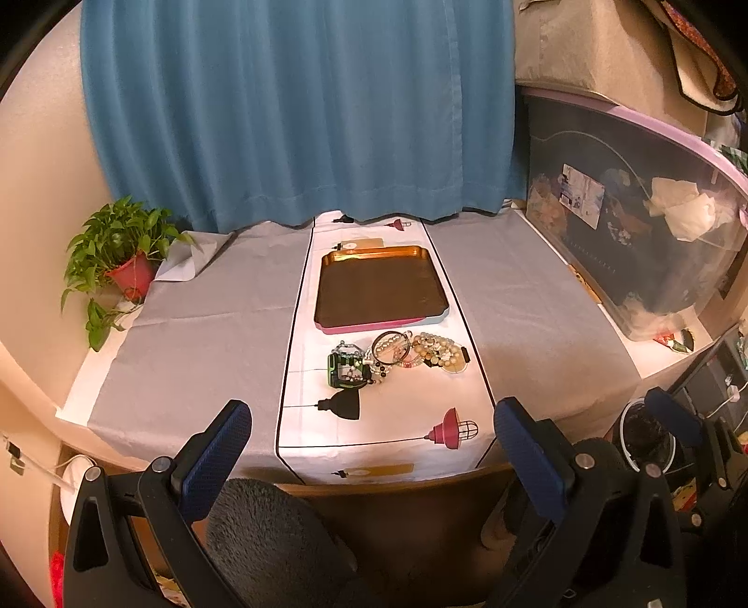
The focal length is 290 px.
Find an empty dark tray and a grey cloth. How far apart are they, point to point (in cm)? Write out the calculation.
Empty dark tray: pixel (381, 290), depth ≈ 59.3 cm
Grey cloth: pixel (201, 322), depth ≈ 57.0 cm
Gap in the image plane ≈ 41.0 cm
Depth gap = 59.3 - 57.0 = 2.3 cm
Total distance = sqrt(gap in the image plane^2 + depth gap^2) = sqrt(41.0^2 + 2.3^2) = 41.1 cm
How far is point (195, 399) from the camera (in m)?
0.429
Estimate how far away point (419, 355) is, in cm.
46.5
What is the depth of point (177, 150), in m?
0.564
